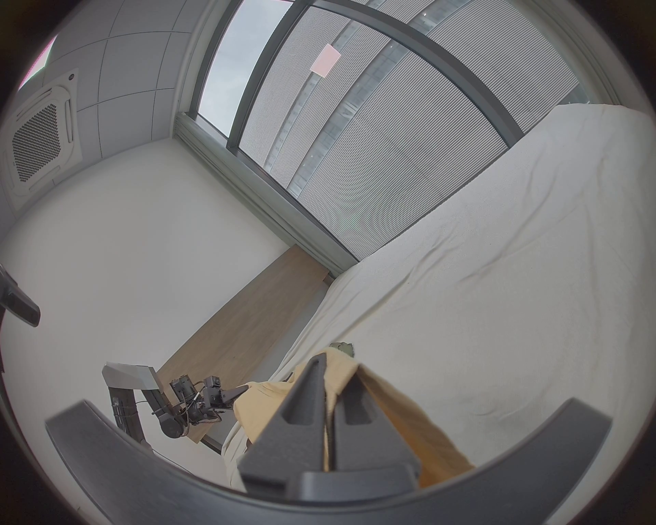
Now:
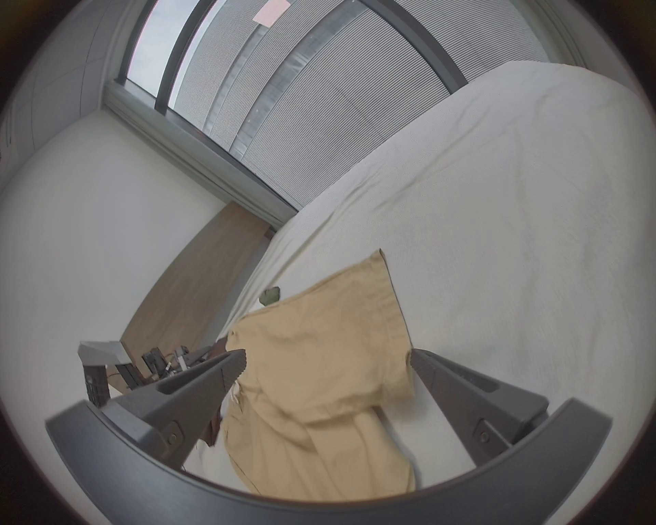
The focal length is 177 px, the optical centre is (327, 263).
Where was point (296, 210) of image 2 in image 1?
[357, 259]
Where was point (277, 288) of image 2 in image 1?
[350, 345]
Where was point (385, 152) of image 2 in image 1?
[456, 212]
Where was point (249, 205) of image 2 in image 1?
[311, 250]
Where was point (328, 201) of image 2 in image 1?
[398, 257]
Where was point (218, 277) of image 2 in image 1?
[277, 317]
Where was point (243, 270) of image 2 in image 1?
[300, 313]
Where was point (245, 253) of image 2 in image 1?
[304, 296]
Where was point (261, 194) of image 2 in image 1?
[324, 241]
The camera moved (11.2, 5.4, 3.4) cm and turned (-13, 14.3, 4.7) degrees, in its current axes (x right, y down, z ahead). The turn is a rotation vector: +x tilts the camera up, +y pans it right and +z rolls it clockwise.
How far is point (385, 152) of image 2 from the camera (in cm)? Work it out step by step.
Match in image 1: (456, 212)
Lens distortion: too large to triangulate
Estimated depth: about 63.3 cm
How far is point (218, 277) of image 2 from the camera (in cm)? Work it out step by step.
Match in image 1: (277, 317)
Lens distortion: too large to triangulate
Estimated depth: about 102.3 cm
